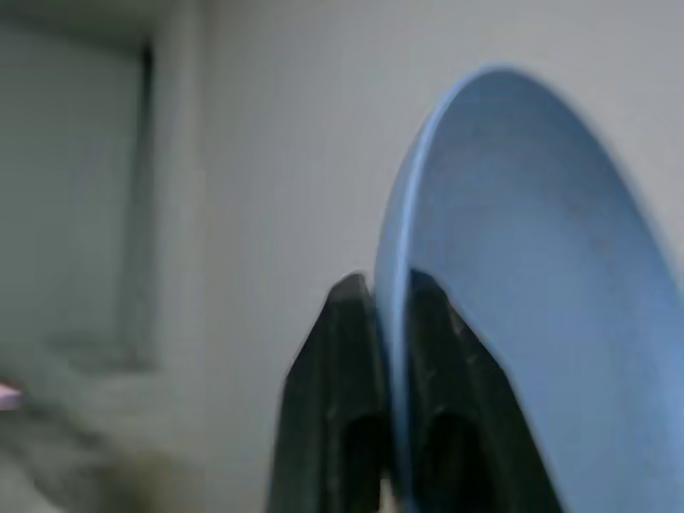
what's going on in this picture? a black gripper is pinching the rim of a blue, rounded dish in front of a plain pale wall, with a blurry background off to the left.
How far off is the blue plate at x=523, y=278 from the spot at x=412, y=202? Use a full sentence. The estimated distance from the blue plate at x=523, y=278 to the spot at x=412, y=202 is 3.3 inches.
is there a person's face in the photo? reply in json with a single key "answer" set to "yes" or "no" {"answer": "no"}
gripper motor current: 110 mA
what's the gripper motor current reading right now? 110 mA
